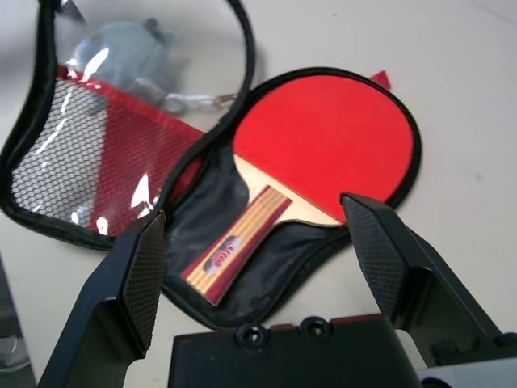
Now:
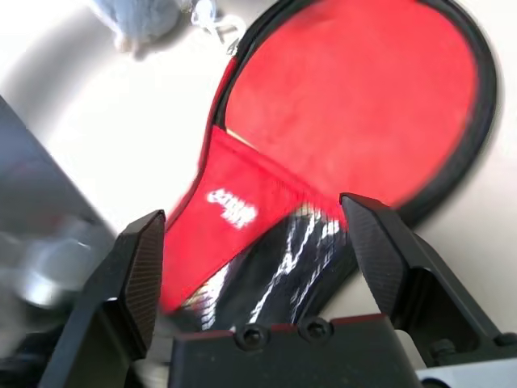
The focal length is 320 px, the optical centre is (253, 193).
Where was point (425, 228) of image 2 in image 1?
hidden
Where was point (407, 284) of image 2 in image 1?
on the gripper
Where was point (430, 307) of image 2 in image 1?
on the gripper
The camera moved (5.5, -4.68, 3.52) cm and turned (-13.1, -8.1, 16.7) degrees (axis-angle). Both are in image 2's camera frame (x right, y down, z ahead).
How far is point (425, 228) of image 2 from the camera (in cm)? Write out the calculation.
Match in image 1: hidden, so can't triangulate
Depth ≈ 19.8 cm
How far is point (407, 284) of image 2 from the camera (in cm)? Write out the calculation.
Match in image 1: it moves with the camera, so can't triangulate
Depth ≈ 8.4 cm
